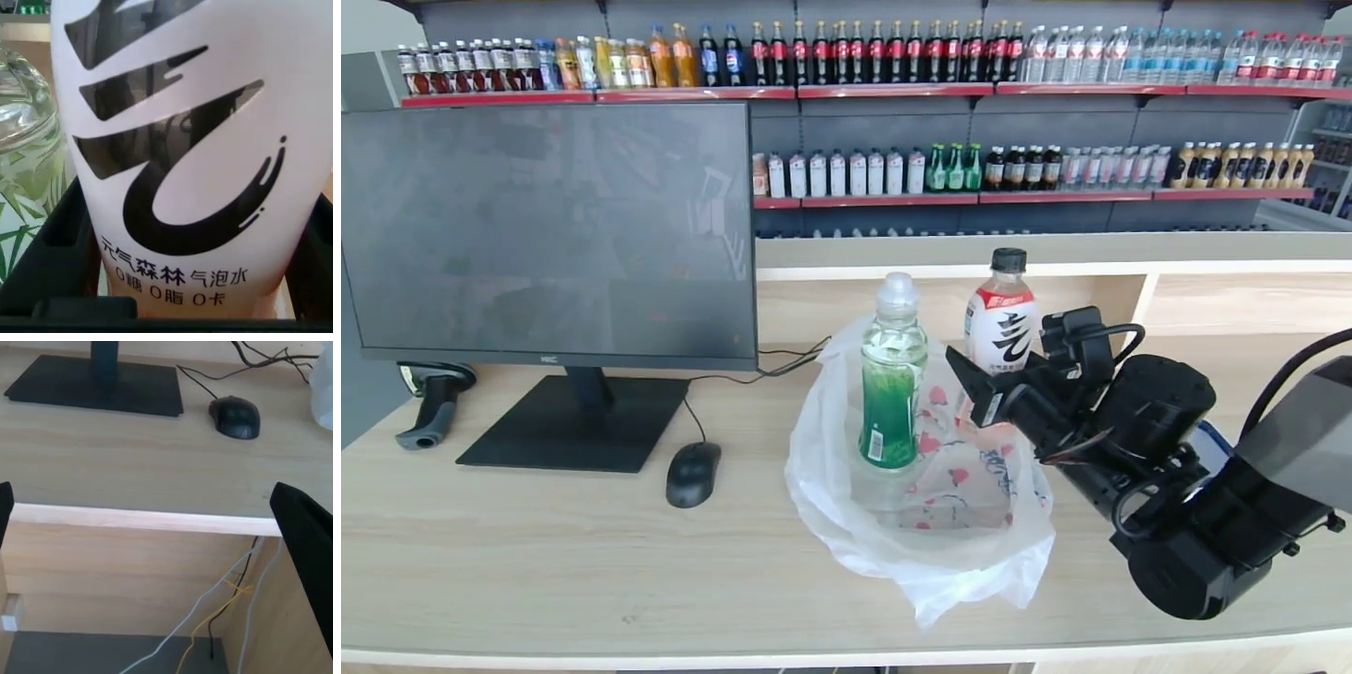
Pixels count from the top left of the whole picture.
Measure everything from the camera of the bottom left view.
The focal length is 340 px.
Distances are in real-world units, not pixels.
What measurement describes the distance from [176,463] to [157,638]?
37.16 inches

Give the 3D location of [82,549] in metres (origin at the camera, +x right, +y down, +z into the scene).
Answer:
(-0.225, 0.113, 0.878)

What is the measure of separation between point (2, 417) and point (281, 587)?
0.732 metres

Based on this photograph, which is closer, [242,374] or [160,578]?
[242,374]

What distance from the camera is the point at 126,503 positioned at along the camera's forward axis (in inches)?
10.24

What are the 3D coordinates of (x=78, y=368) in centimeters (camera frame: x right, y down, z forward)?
(-12.8, -20.4, 48.1)

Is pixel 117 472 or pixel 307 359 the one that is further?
pixel 307 359

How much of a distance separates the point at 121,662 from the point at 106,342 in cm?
94.7

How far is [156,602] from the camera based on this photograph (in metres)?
1.041

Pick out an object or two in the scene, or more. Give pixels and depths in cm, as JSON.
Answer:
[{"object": "counter", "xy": [47, 449], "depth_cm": 31.0}]

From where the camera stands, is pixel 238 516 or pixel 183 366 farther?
pixel 183 366

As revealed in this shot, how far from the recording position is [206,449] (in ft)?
1.164

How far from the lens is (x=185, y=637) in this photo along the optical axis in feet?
3.744

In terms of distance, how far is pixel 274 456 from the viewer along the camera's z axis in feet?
1.202

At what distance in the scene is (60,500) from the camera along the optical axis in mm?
250

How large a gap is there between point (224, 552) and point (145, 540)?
215mm

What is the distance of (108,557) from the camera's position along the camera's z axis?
0.909m

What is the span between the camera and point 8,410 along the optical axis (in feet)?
1.194
